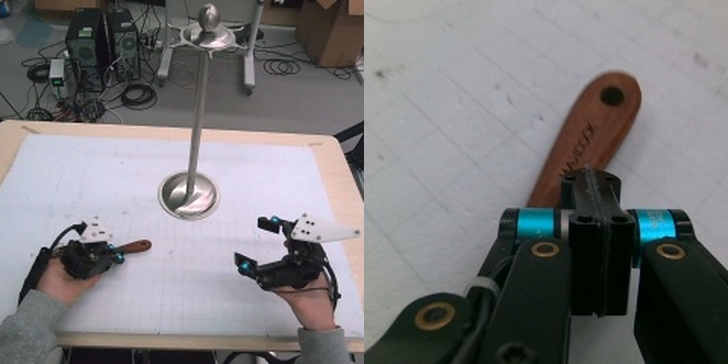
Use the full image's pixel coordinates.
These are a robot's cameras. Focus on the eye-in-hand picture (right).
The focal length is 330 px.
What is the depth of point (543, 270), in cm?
6.1
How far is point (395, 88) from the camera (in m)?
0.142
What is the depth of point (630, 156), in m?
0.129
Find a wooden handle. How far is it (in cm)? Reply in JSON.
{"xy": [590, 137], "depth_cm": 11.4}
